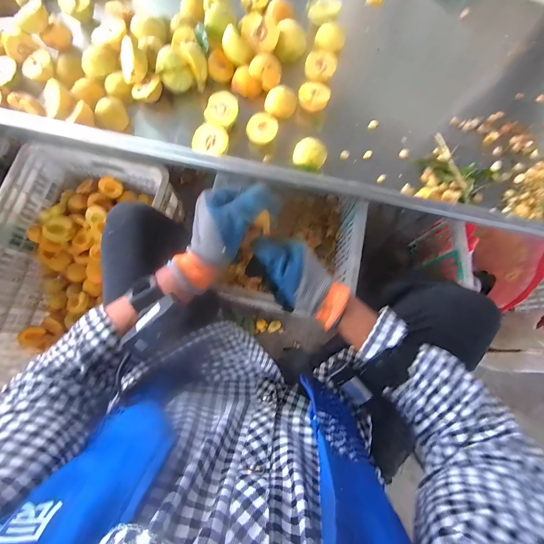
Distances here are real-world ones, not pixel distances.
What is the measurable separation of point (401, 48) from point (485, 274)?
656mm

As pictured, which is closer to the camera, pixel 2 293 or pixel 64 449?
pixel 64 449

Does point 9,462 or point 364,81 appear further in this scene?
point 364,81

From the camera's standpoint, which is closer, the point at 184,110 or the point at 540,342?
the point at 184,110

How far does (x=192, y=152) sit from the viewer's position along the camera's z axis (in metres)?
0.447

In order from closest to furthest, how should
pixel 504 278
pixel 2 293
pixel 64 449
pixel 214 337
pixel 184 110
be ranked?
pixel 64 449 < pixel 214 337 < pixel 184 110 < pixel 2 293 < pixel 504 278

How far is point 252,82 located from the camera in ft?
1.583

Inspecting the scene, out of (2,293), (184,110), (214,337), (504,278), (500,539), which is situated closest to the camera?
(500,539)

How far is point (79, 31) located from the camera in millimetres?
533

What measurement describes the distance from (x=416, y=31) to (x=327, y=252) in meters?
0.582

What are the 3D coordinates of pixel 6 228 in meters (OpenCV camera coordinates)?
(-0.607, -0.100, 0.608)

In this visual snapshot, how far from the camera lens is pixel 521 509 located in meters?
0.193

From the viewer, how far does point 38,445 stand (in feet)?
0.648

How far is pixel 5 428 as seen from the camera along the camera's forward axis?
8.02 inches

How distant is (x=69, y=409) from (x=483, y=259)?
100.2 cm

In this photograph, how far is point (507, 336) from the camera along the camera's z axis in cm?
68.6

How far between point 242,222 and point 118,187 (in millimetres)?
573

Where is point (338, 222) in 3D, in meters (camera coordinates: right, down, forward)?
(0.206, -0.154, 0.823)

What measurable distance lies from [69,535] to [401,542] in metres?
0.190

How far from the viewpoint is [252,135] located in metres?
0.476

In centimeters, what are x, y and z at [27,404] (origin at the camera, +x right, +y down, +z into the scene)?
(-20.8, 11.2, 22.6)

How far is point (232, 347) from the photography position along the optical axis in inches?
16.75

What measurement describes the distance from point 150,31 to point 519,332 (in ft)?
3.413
